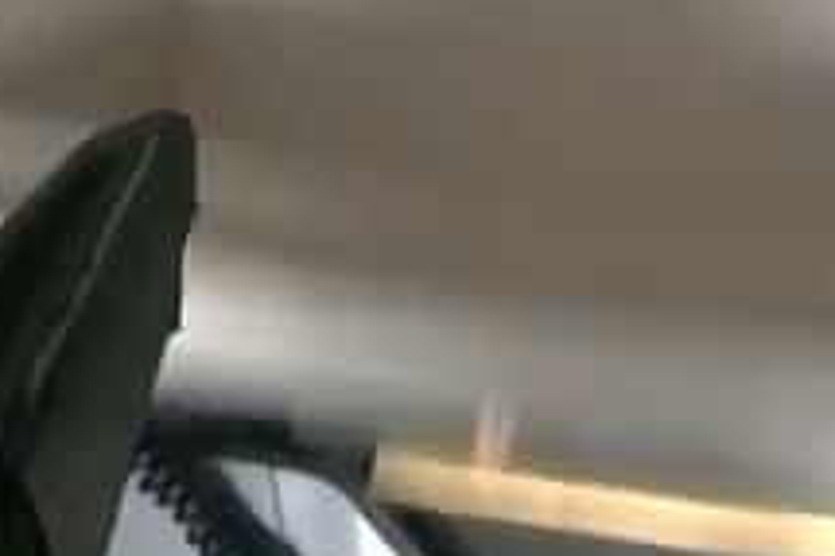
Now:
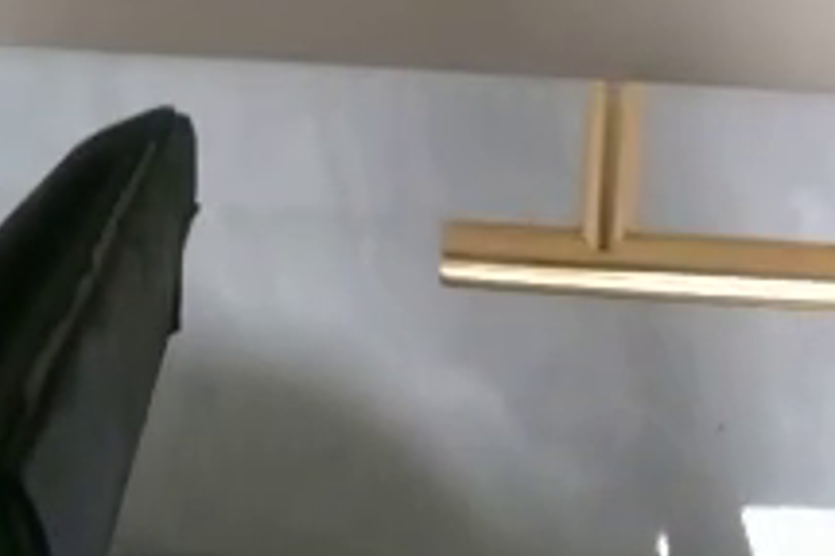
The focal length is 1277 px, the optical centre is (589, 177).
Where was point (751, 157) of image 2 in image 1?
hidden
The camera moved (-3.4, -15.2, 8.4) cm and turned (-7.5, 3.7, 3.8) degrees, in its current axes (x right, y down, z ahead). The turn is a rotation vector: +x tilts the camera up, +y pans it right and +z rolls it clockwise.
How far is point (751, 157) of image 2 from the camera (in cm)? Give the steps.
In image 1: hidden, so can't triangulate
Depth by eye ≈ 67.7 cm
